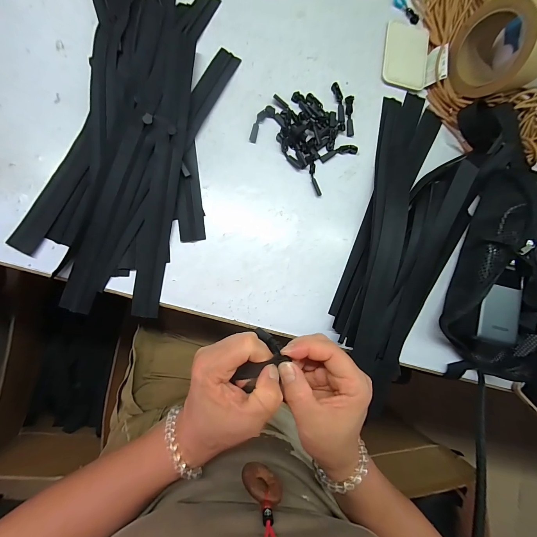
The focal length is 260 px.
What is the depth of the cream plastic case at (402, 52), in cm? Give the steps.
Edge pixels: (409, 25), (403, 89)
Actual size ≈ 9.7 cm
Size in the image = √((409 - 403)² + (89 - 25)²) = 64 px
Distance = focal length · actual size / size in the image = 260 · 9.7 / 64 = 39.4 cm
